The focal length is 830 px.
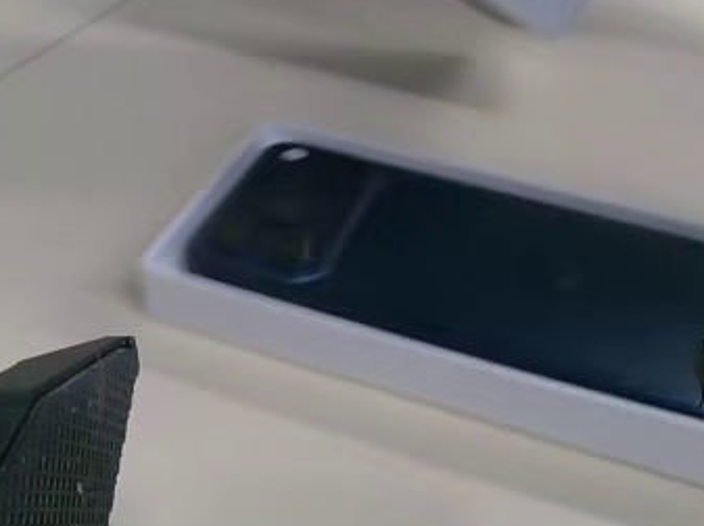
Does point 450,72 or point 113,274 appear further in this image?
point 450,72

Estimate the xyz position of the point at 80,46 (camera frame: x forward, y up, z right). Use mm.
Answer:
(347, 91, -115)

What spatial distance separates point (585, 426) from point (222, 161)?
0.158 metres

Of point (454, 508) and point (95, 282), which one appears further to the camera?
point (95, 282)

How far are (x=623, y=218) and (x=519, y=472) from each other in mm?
98

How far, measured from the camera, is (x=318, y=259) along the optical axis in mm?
232

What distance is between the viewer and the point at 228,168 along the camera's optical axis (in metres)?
0.260

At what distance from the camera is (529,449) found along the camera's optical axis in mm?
205

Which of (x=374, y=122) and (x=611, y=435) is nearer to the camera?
(x=611, y=435)

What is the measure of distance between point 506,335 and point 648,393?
1.48 inches

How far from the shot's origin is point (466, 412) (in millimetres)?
210

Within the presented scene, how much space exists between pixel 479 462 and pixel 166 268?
0.098m

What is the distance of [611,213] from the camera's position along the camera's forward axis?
0.846 feet

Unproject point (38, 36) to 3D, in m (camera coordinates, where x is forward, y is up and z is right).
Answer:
(0.352, 0.097, -0.134)

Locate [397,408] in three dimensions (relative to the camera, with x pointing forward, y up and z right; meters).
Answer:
(0.212, -0.038, 0.012)

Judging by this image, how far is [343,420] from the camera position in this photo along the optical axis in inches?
8.16

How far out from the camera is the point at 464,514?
0.189 meters

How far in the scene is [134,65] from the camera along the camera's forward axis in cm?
33.9

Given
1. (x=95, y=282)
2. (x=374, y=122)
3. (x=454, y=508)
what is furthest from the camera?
(x=374, y=122)

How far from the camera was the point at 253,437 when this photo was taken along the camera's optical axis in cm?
20.1

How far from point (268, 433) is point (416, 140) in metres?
0.148

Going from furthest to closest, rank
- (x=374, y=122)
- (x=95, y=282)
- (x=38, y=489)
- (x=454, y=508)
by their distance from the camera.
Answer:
(x=374, y=122), (x=95, y=282), (x=454, y=508), (x=38, y=489)

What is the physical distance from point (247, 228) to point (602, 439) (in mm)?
113
